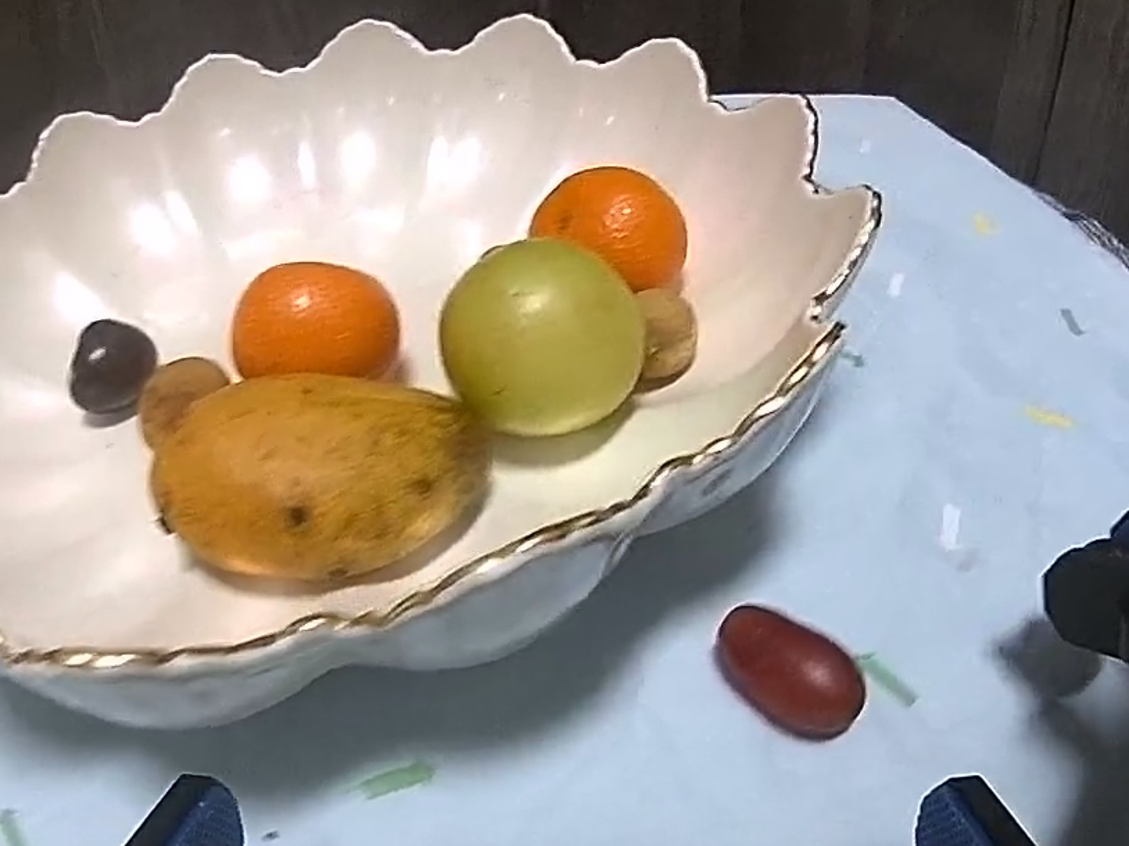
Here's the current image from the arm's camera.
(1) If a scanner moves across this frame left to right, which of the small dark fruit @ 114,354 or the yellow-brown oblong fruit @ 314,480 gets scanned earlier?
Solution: The small dark fruit.
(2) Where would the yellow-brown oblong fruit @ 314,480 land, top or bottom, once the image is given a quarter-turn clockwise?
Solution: Top.
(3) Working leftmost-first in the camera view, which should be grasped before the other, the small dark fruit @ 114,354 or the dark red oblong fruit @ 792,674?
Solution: The small dark fruit.
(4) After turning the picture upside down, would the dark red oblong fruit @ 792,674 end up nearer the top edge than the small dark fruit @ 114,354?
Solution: Yes.
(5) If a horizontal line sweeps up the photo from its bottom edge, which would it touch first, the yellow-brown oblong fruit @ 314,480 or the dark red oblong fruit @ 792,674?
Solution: The dark red oblong fruit.
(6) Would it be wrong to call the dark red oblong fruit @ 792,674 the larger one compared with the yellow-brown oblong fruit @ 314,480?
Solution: Yes.
